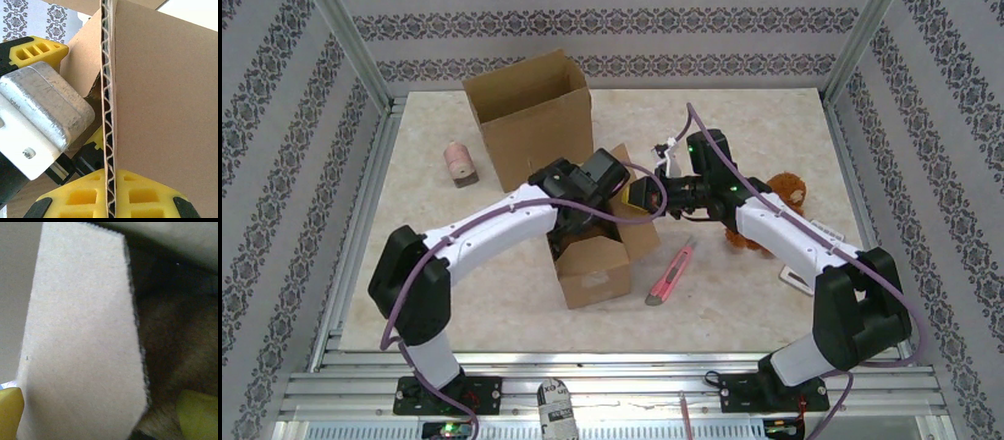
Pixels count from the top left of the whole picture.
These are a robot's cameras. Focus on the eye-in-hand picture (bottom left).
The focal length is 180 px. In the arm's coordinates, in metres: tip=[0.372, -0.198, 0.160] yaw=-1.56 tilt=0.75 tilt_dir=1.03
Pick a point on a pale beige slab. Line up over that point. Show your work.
Pale beige slab: pixel (82, 340)
Where the gripper would land: (99, 397)
Gap right in the picture ≈ 0.013 m (as if seen from straight overhead; perspective puts the point's pixel left of the landing spot)
Gap up in the picture ≈ 0.035 m
Picture right, in the arm's axes = (cos(yaw), sin(yaw)) = (cos(-1.56), sin(-1.56)) = (0.011, -1.000)
Picture up, in the arm's axes = (-sin(yaw), cos(yaw)) = (1.000, 0.011)
Move = gap right × picture right + gap up × picture up = 0.013 × (0.011, -1.000) + 0.035 × (1.000, 0.011) = (0.035, -0.013) m
Goal = tip + move = (0.372, -0.198) + (0.035, -0.013) = (0.407, -0.211) m
Length of the move = √(0.035² + (-0.013)²) = 0.037 m
Lined up already (within 0.02 m)? 0.037 ≥ 0.02, so no
